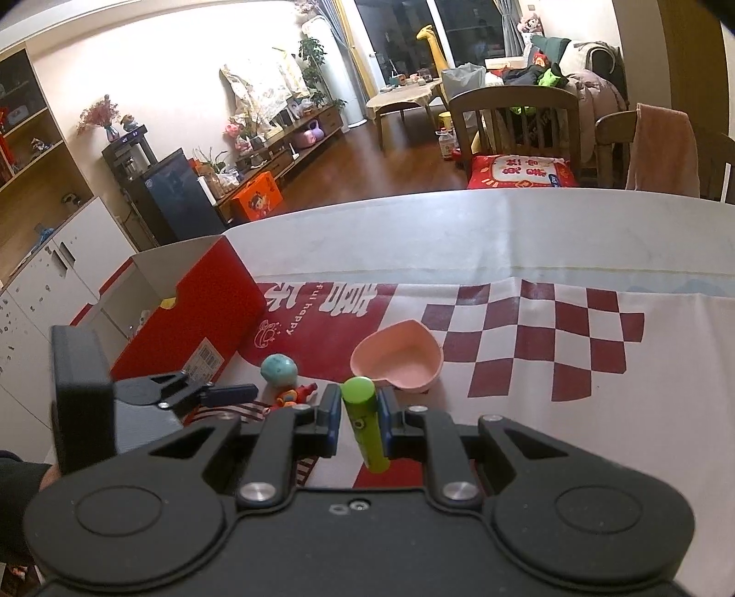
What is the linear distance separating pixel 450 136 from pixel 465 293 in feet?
8.20

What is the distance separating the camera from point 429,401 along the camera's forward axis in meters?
0.25

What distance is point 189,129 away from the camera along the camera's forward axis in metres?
2.36

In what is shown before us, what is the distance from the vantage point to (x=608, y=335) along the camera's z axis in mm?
229

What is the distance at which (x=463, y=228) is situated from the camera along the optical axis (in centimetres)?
40.3

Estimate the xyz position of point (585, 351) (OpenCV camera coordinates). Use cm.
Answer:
(17.6, 2.9, 22.6)

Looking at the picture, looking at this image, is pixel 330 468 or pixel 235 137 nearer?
pixel 330 468

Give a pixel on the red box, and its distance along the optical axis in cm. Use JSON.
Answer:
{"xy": [193, 321], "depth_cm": 32.3}

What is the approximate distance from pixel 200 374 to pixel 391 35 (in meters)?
5.05

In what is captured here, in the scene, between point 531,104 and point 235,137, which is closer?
point 531,104

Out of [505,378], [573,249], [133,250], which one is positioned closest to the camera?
[505,378]

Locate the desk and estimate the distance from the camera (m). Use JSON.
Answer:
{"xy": [505, 239], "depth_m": 0.362}

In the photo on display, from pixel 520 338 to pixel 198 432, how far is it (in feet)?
0.78

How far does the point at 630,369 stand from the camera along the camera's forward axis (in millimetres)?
201

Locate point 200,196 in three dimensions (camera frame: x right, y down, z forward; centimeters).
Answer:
(-118.7, -87.3, 223.8)

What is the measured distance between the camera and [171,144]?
2.22m

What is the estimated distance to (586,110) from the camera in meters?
1.11

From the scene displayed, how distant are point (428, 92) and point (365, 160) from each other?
92.1cm

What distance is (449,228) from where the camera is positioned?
0.41 meters

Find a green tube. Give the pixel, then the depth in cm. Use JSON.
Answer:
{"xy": [363, 422], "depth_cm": 13.0}
